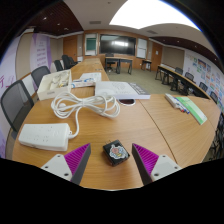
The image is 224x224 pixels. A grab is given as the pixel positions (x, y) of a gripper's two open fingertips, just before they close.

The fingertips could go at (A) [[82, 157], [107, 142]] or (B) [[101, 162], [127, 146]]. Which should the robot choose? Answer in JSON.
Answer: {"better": "B", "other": "slips"}

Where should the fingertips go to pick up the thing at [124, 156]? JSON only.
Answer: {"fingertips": [[103, 160], [126, 148]]}

